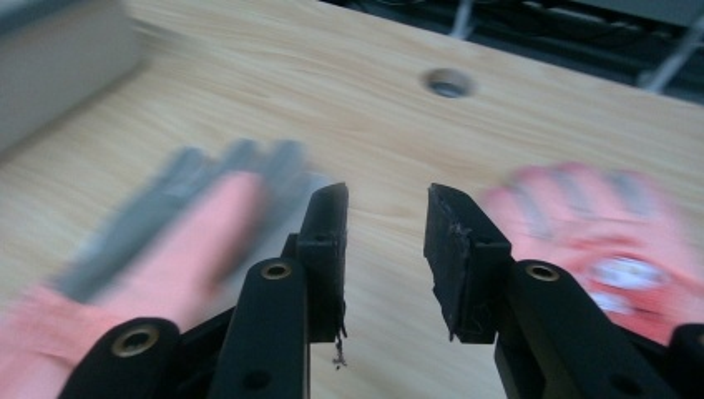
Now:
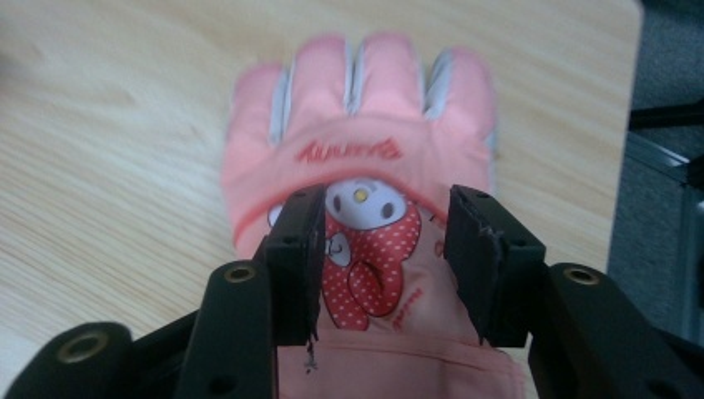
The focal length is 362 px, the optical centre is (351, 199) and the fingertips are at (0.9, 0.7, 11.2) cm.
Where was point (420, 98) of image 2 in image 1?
[626, 207]
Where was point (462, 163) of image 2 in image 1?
[673, 247]
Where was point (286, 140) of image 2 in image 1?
[552, 235]
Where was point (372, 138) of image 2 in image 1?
[613, 233]
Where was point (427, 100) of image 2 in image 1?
[631, 208]
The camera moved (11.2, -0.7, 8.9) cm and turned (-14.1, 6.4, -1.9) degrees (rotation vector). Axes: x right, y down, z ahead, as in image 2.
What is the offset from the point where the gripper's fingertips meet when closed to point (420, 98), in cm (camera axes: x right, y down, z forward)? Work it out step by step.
In image 1: (626, 207)
Lens distortion: small
With the camera's turn undone = (626, 207) rotated by (14.1, -6.4, 1.9) degrees = (573, 127)
Disparity in x = 573 - 420 = 153 px
Pixels from centre = 573 - 351 = 222 px
Depth = (focal length × move right - pixels from centre × move ahead) / disparity = (362 × 11.2 - 222 × 8.9) / 153 = (4054.4 - 1975.8) / 153 = 2078.6 / 153 = 13.6 cm
Right of the camera = (x - centre x) × depth / focal length = (420 - 351) × 13.6 / 362 = 2.6 cm
Down from the camera = (y - centre y) × depth / focal length = (98 - 199) × 13.6 / 362 = -3.8 cm
Offset = (right, down, depth) - fingertips = (2.6, -3.8, 13.6) - (0.9, 0.7, 11.2) = (1.7, -4.5, 2.4) cm
Between the fingers? no
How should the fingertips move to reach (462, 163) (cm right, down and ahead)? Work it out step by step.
In image 1: (673, 247)
Lens distortion: small
With the camera's turn undone = (673, 247) rotated by (14.1, -6.4, 1.9) degrees = (605, 166)
Disparity in x = 605 - 462 = 143 px
Pixels from centre = 605 - 351 = 254 px
Depth = (focal length × move right - pixels from centre × move ahead) / disparity = (362 × 11.2 - 254 × 8.9) / 143 = (4054.4 - 2260.6) / 143 = 1793.8 / 143 = 12.5 cm
Right of the camera = (x - centre x) × depth / focal length = (462 - 351) × 12.5 / 362 = 3.8 cm
Down from the camera = (y - centre y) × depth / focal length = (163 - 199) × 12.5 / 362 = -1.2 cm
Offset = (right, down, depth) - fingertips = (3.8, -1.2, 12.5) - (0.9, 0.7, 11.2) = (2.9, -1.9, 1.3) cm
Between the fingers? no
